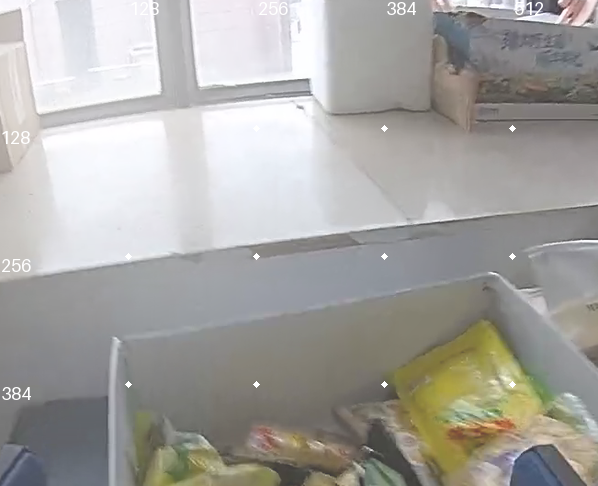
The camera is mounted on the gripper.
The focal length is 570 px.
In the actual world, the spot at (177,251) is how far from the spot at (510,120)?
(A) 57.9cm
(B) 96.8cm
(A) 57.9cm
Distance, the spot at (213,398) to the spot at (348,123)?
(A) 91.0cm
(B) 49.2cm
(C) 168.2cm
(B) 49.2cm
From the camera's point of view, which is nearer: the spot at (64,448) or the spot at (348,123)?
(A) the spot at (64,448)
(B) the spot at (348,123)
(A) the spot at (64,448)
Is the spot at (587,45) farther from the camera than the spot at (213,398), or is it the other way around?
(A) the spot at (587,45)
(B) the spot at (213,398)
(A) the spot at (587,45)
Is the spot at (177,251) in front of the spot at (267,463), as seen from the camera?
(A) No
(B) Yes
(A) No
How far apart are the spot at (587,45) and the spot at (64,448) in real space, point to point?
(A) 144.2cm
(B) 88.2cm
(B) 88.2cm
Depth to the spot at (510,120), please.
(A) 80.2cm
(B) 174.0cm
(A) 80.2cm
